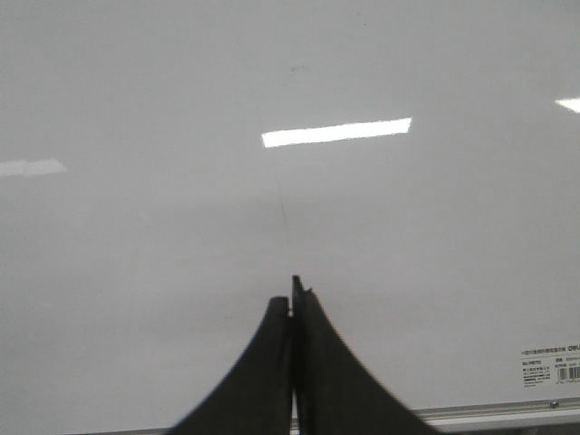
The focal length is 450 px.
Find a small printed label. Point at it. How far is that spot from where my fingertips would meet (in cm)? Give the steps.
Where the fingertips would meet: at (298, 329), depth ~ 11.7 cm
Small printed label: at (553, 367), depth ~ 31.0 cm
Forward = object depth - fingertip depth = 31.0 - 11.7 = 19.3 cm
Right of the fingertips ~ 18.1 cm
Down from the fingertips ~ 7.9 cm
Total distance = sqrt(forward**2 + right**2 + down**2) = sqrt(19.3**2 + 18.1**2 + 7.9**2) = 27.6 cm
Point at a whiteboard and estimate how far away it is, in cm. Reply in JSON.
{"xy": [137, 272], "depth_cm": 32.0}
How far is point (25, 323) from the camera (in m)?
0.33
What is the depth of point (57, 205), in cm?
32.3
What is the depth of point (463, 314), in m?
0.32
